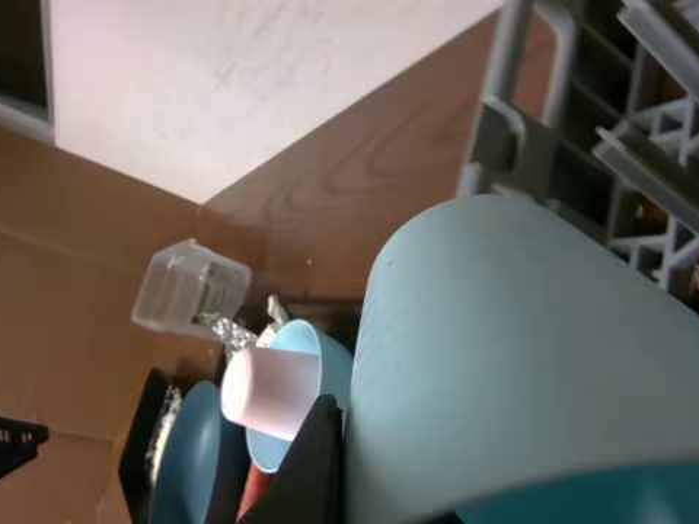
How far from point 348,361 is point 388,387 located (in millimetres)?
290

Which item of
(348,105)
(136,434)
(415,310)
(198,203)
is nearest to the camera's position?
(415,310)

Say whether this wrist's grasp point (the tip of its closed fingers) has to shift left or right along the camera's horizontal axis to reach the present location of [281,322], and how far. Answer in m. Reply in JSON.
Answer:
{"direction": "left", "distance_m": 0.067}

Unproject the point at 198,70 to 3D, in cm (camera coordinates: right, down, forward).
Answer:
(-19.3, -24.6, 59.7)

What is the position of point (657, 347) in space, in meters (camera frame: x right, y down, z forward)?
(0.044, 0.012, 0.069)

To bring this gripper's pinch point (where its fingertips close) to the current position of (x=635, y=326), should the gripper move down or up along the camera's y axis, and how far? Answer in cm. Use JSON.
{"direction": "up", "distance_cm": 2.4}

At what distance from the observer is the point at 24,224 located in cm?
100.7

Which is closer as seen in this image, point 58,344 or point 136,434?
point 136,434

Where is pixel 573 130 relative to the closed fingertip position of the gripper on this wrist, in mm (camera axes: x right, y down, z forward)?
(108, -96, 130)

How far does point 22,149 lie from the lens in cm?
101.5

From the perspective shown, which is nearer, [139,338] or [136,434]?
[136,434]

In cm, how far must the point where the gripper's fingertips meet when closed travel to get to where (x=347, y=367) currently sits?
26.8

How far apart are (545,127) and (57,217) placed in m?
1.117

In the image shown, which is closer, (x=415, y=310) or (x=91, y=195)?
(x=415, y=310)

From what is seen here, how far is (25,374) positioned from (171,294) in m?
0.588

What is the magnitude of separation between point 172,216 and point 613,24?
1.096m

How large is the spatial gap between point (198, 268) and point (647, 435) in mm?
626

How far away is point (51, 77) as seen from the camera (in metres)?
0.726

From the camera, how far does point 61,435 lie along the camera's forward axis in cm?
101.5

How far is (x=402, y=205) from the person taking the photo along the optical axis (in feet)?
1.362

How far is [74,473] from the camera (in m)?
1.023

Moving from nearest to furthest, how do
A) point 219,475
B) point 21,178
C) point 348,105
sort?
point 219,475 → point 348,105 → point 21,178

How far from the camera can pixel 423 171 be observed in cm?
40.7

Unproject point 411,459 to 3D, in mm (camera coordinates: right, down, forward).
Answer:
(8, 27, 64)

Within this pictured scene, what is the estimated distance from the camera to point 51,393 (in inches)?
39.80

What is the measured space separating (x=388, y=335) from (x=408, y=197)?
32.7cm

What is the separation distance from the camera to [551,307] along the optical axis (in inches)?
3.12
